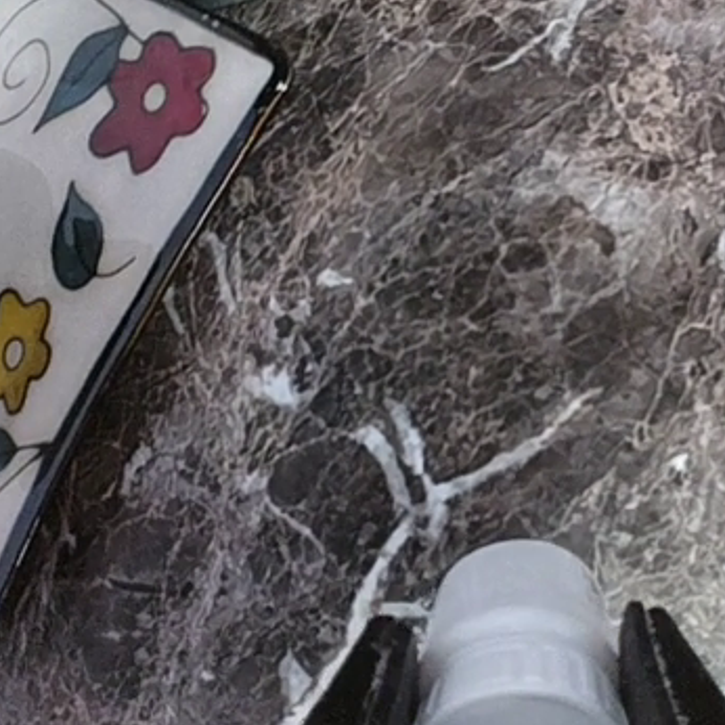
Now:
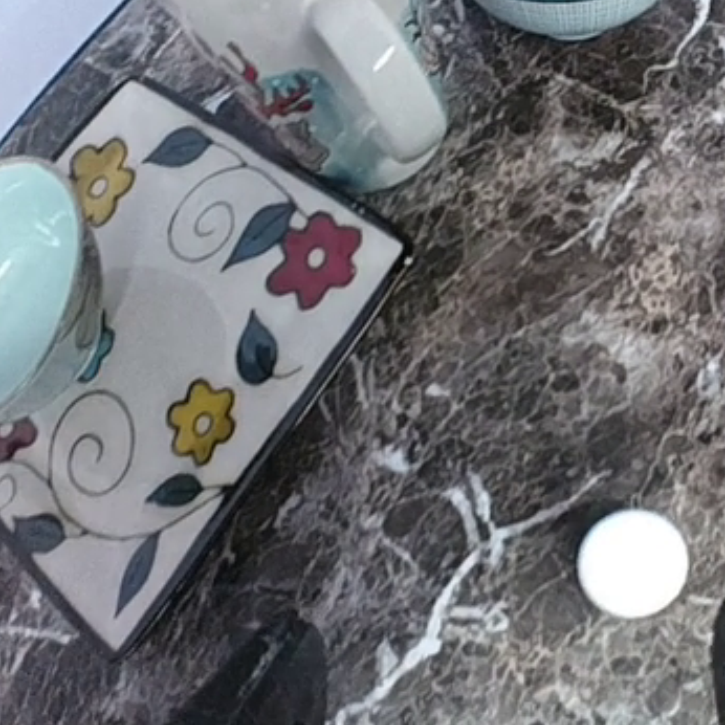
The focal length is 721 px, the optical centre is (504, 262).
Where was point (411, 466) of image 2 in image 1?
[302, 395]
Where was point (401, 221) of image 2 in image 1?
[275, 37]
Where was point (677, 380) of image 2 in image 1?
[690, 248]
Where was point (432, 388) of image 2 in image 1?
[326, 275]
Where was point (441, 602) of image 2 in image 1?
[362, 596]
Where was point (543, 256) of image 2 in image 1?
[482, 73]
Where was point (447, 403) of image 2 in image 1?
[349, 296]
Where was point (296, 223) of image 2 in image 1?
[128, 52]
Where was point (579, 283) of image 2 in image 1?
[537, 110]
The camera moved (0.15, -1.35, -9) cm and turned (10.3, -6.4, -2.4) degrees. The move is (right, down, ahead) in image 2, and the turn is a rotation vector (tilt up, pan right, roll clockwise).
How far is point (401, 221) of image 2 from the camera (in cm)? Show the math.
Match in image 1: (275, 37)
Lens distortion: too large to triangulate
Estimated depth ≈ 30.1 cm
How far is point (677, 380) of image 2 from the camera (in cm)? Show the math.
Match in image 1: (690, 248)
Lens distortion: small
With the camera's turn undone = (690, 248) rotated by (-10.3, 6.4, 2.4) degrees = (780, 391)
Parallax in x = 780 - 677 = 103 px
Pixels from centre = 780 - 504 = 276 px
Depth = (focal length × move right - pixels from centre × move ahead) / parallax = (721 × 0.15 - 276 × (-9)) / 103 = (108.15 - (-2484)) / 103 = 2592.15 / 103 = 25.2 cm
